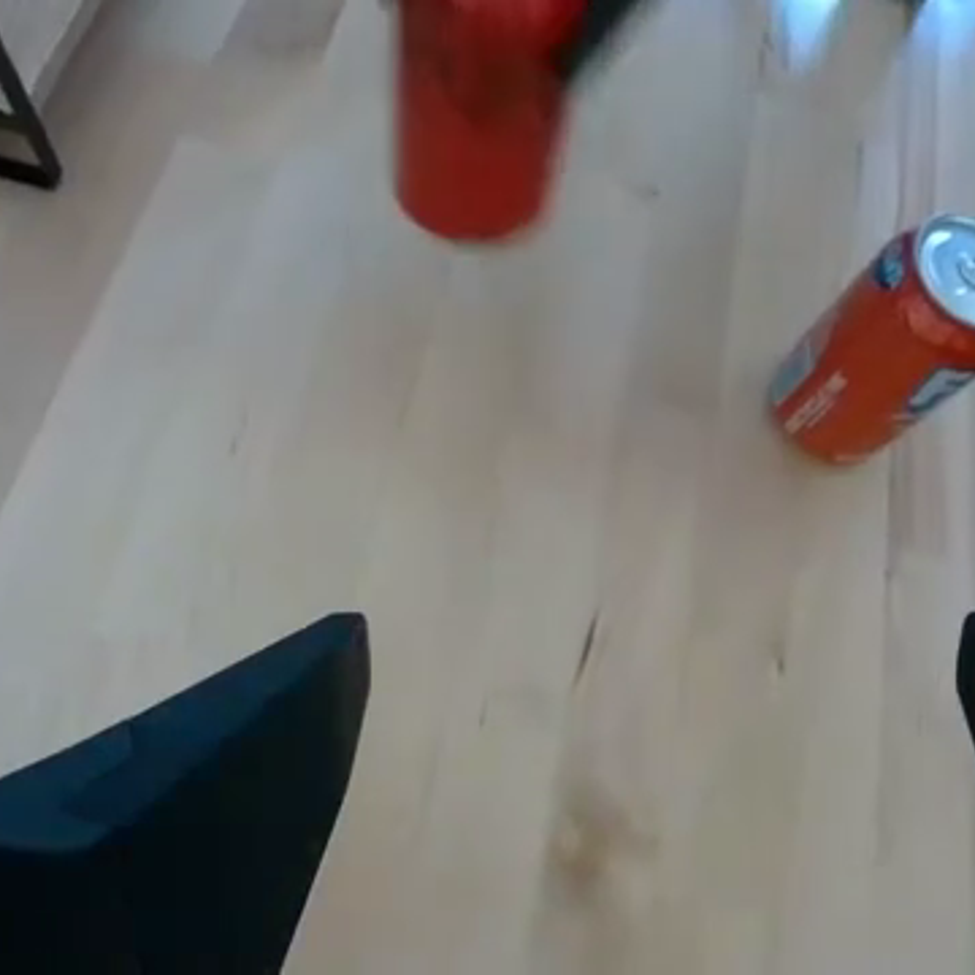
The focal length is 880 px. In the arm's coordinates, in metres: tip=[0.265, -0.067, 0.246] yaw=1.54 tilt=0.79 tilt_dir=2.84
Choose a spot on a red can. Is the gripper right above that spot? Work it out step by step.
Red can: at (924, 323)
Going straight down, the gripper lands at: (434, 802)
Gap right in the picture: about 0.163 m
Gap up in the picture: about 0.167 m
Picture right, in the arm's axes = (cos(yaw), sin(yaw)) = (cos(1.54), sin(1.54)) = (0.031, 1.000)
Picture up, in the arm's axes = (-sin(yaw), cos(yaw)) = (-1.000, 0.031)
Move = gap right * picture right + gap up * picture up = 0.163 * (0.031, 1.000) + 0.167 * (-1.000, 0.031) = (-0.162, 0.168) m
New position = tip + move = (0.265, -0.067) + (-0.162, 0.168) = (0.103, 0.101) m
Length of the move = sqrt((-0.162)^2 + 0.168^2) = 0.233 m
Lined up (within 0.02 m)? 0.233 >= 0.02, so no
